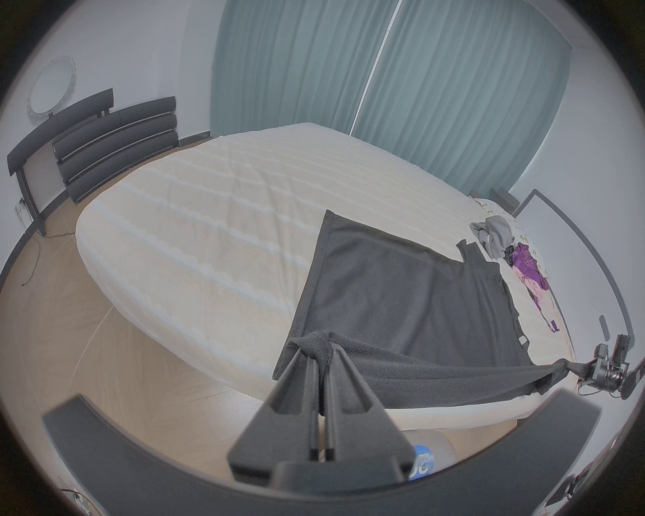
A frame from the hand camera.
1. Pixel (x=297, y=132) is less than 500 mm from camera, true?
No
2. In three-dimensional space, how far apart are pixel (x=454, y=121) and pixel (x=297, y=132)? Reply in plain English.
Close to 1360 mm.
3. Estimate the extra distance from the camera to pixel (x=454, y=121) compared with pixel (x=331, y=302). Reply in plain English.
Estimated 781 mm.
